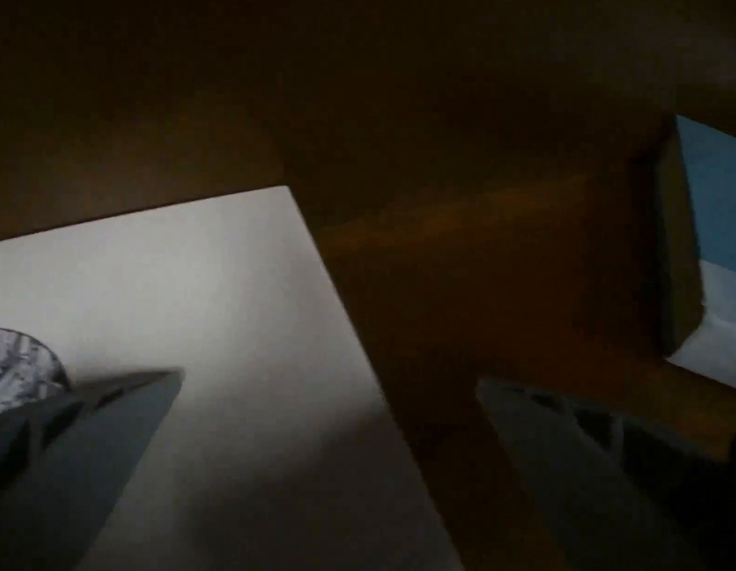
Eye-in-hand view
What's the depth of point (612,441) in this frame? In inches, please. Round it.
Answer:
3 inches, roughly.
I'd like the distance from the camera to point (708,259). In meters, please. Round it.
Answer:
About 0.17 meters from the camera.
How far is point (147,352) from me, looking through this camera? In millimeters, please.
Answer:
Approximately 122 millimeters.
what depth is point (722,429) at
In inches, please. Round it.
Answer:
Roughly 6 inches from the viewpoint.
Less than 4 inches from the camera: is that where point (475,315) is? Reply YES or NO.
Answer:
NO
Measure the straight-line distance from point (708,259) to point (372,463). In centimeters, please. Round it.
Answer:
My estimate is 16 centimeters.
